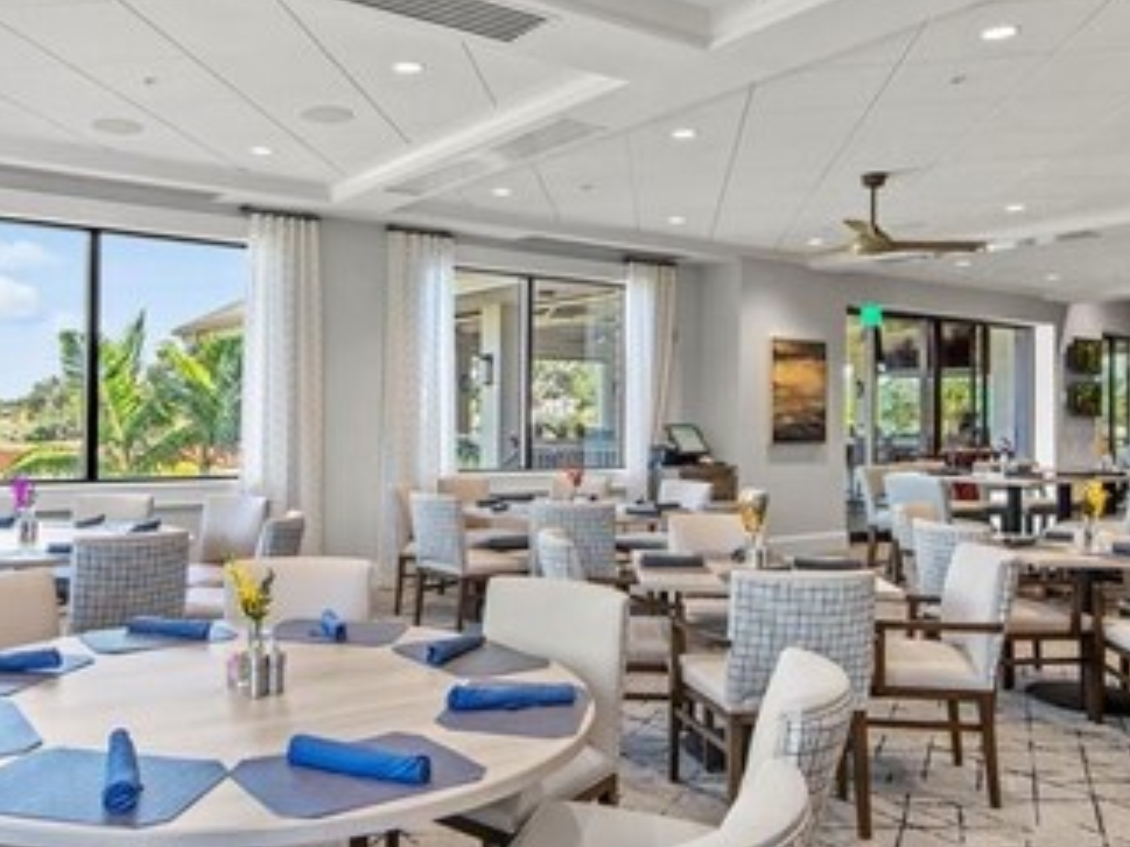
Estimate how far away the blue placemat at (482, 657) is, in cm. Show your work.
Opposite edges: (400, 658), (548, 661)
True size ≈ 37.8 cm
Size in pixels = √((548 − 400)² + (661 − 658)²) = 148 px
Focal length ≈ 1000 px
Depth = focal length × true size / size in pixels = 1000 × 37.8 / 148 = 255.4 cm
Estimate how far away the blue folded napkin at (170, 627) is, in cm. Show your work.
Opposite edges: (124, 627), (214, 631)
True size ≈ 25.8 cm
Size in pixels = √((214 − 124)² + (631 − 627)²) = 90 px
Depth = focal length × true size / size in pixels = 1000 × 25.8 / 90 = 286.7 cm
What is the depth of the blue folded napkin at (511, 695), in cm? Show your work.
Opposite edges: (446, 697), (576, 695)
True size ≈ 28.3 cm
Size in pixels = √((576 − 446)² + (697 − 695)²) = 130 px
Depth = focal length × true size / size in pixels = 1000 × 28.3 / 130 = 217.7 cm
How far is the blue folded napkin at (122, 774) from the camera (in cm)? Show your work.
Opposite edges: (125, 729), (118, 821)
True size ≈ 15.2 cm
Size in pixels = √((125 − 118)² + (821 − 729)²) = 92 px
Depth = focal length × true size / size in pixels = 1000 × 15.2 / 92 = 165.2 cm
